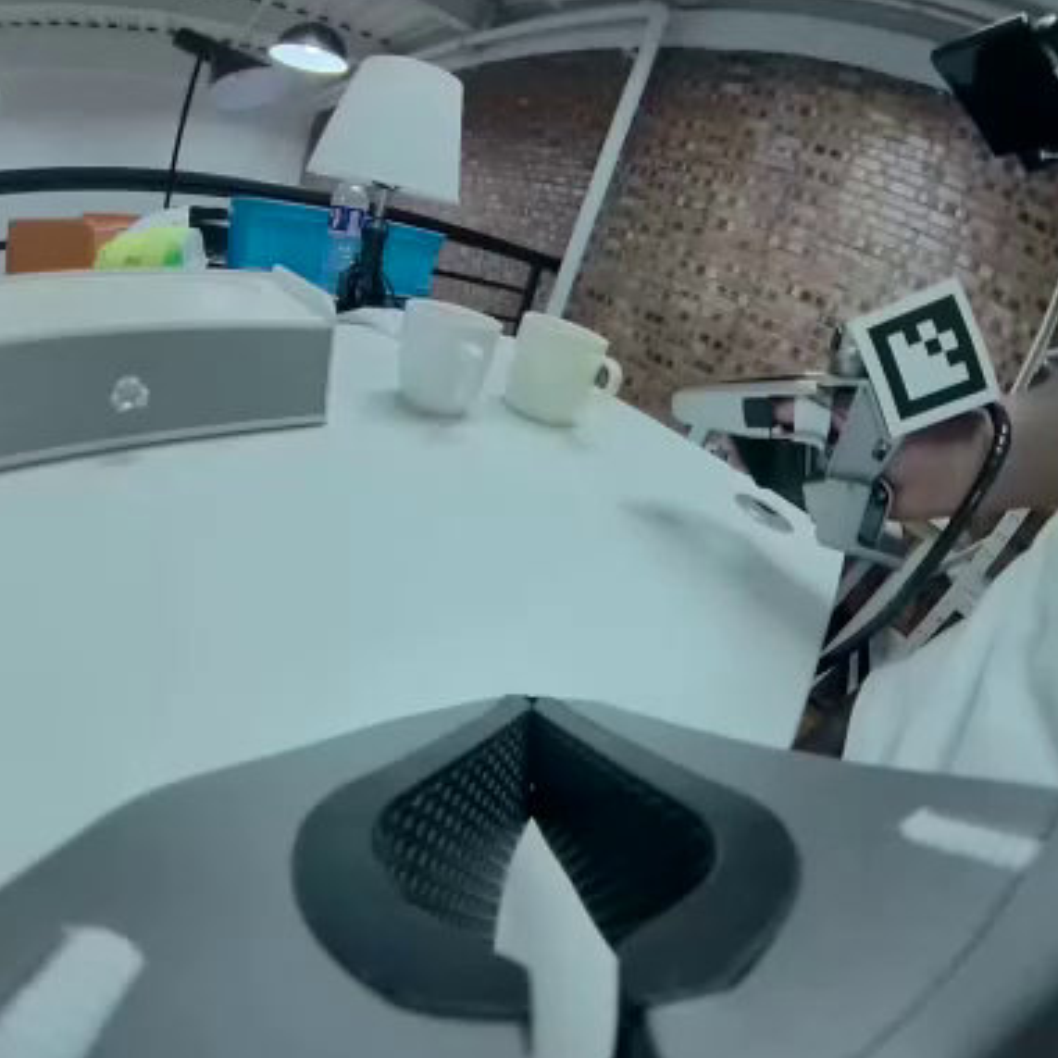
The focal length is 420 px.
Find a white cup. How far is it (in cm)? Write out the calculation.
Pixel: (451, 342)
Endpoints: (401, 349), (487, 370)
Size in pixels = √((487 − 401)² + (370 − 349)²) = 89 px
Physical size ≈ 7.1 cm
Depth = focal length × physical size / size in pixels = 420 × 7.1 / 89 = 33.5 cm
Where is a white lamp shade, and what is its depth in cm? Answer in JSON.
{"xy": [395, 126], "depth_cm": 40.7}
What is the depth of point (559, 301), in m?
2.31
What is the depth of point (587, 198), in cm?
201.2
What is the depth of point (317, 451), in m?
0.24
